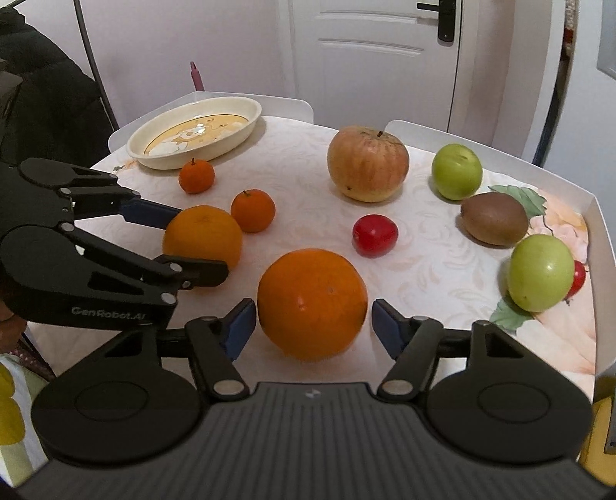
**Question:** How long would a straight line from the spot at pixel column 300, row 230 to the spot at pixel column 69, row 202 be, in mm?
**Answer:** I'd say 175 millimetres.

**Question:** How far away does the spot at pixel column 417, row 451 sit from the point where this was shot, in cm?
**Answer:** 3.7 centimetres from the camera.

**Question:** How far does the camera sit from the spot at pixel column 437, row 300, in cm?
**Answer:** About 18.1 centimetres.

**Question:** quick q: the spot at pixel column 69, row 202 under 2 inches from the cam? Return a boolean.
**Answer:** false

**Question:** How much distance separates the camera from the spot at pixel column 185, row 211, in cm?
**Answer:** Depth: 18.6 centimetres.

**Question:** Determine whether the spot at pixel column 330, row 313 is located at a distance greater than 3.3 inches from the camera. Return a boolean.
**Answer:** true

